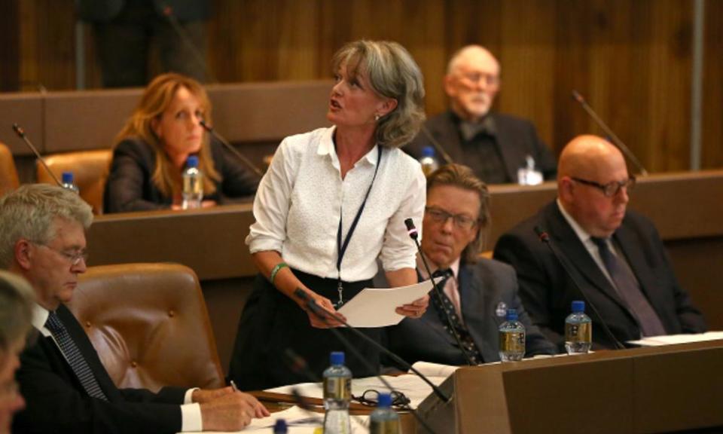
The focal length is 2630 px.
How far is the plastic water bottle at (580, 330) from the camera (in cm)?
706.2
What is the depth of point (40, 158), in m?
8.93
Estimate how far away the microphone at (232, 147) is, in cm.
1053.1
